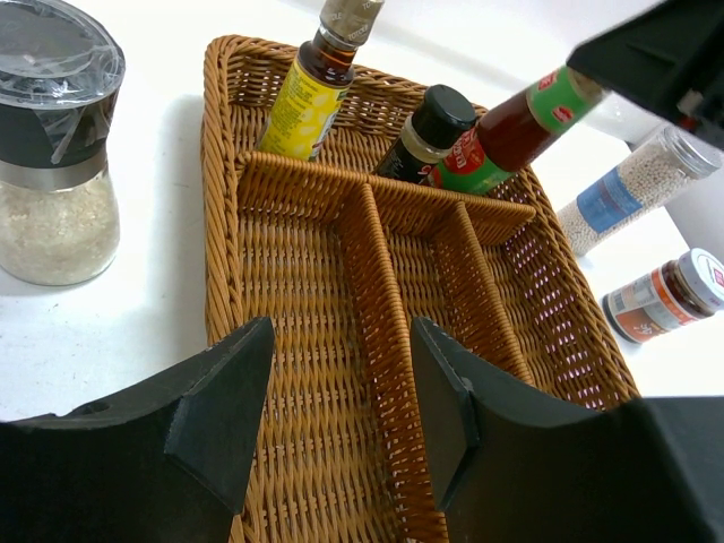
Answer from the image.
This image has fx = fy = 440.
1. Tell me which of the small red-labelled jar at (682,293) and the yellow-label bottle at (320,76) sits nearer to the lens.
the yellow-label bottle
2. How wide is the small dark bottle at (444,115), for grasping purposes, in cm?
around 3.7 centimetres
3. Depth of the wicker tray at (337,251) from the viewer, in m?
around 0.330 metres
